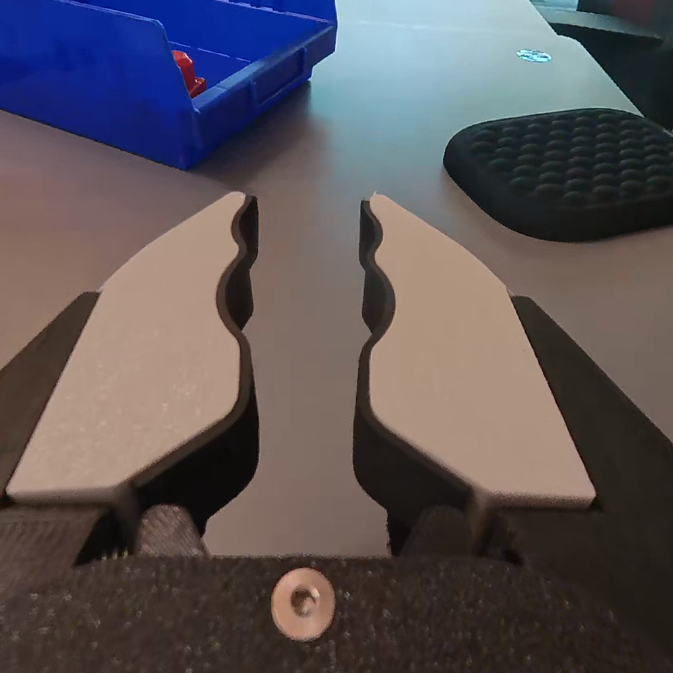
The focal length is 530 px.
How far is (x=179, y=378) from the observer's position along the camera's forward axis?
78mm

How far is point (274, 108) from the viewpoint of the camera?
40.9 cm

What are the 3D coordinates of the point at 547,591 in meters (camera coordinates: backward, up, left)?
(-0.057, -0.023, -0.020)

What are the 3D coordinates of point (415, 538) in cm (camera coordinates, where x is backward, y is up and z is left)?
(-6.4, -2.1, -0.8)

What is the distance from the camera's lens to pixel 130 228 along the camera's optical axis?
29.5cm

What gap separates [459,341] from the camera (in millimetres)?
87

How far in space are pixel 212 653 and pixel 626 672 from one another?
35 mm

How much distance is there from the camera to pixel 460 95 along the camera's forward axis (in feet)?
1.475

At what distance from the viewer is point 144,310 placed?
88mm

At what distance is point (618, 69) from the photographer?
824 millimetres

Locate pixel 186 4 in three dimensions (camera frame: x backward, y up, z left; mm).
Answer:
(-444, 318, 145)

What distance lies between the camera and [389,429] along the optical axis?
7.4cm

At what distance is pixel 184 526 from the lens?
62 millimetres
